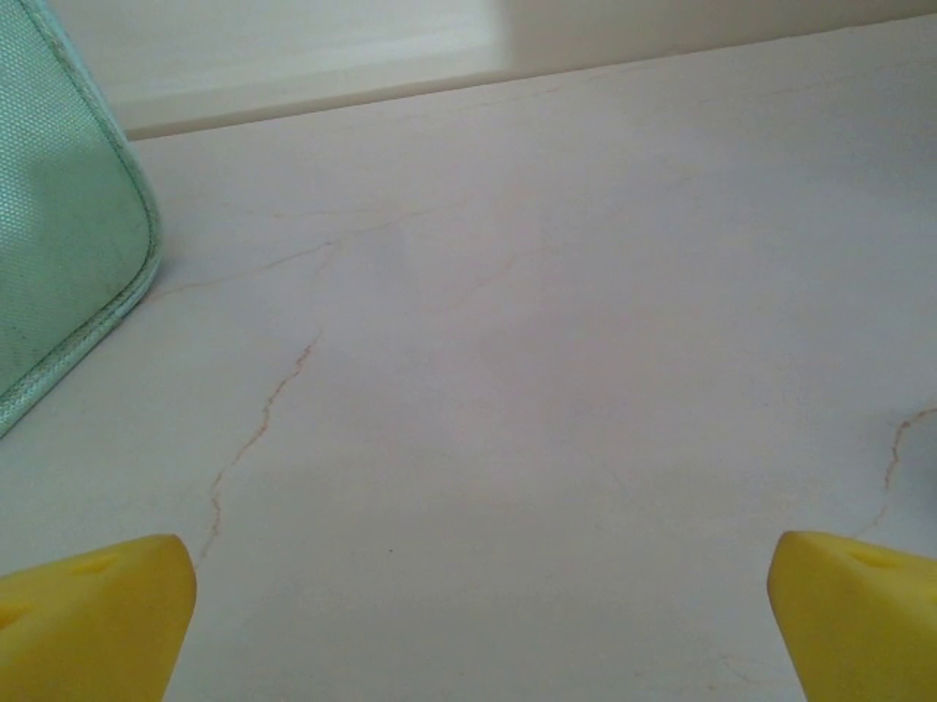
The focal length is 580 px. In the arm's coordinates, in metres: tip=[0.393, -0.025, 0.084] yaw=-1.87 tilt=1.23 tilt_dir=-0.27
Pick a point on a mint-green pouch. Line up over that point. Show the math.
Mint-green pouch: at (60, 247)
Going straight down, the gripper lands at: (508, 684)
Gap right in the picture ≈ -0.165 m
Gap up in the picture ≈ 0.145 m
Picture right, in the arm's axes = (cos(yaw), sin(yaw)) = (cos(-1.87), sin(-1.87)) = (-0.295, -0.956)
Picture up, in the arm's axes = (-sin(yaw), cos(yaw)) = (0.956, -0.295)
Move = gap right × picture right + gap up × picture up = -0.165 × (-0.295, -0.956) + 0.145 × (0.956, -0.295) = (0.187, 0.115) m
New position = tip + move = (0.393, -0.025) + (0.187, 0.115) = (0.580, 0.090) m
Length of the move = √(0.187² + 0.115²) = 0.220 m
Lined up before the move (within 0.02 m)? 0.220 ≥ 0.02, so no
